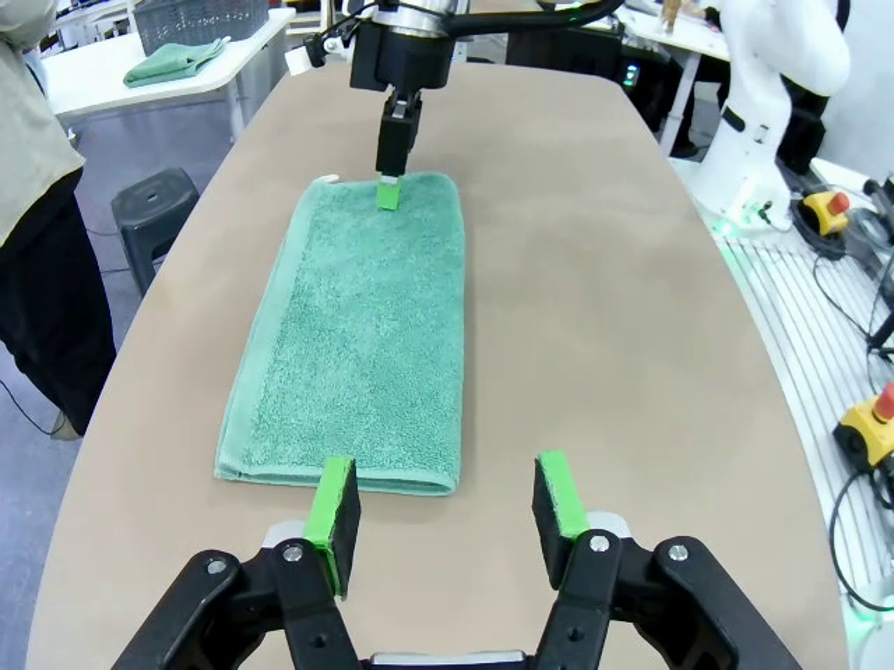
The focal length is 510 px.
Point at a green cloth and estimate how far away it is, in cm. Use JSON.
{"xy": [352, 363], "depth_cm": 39.0}
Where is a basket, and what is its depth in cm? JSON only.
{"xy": [185, 21], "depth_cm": 87.4}
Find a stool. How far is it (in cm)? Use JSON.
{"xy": [150, 210], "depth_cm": 126.2}
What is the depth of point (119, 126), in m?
2.492
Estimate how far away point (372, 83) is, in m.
0.420
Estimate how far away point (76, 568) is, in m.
0.266
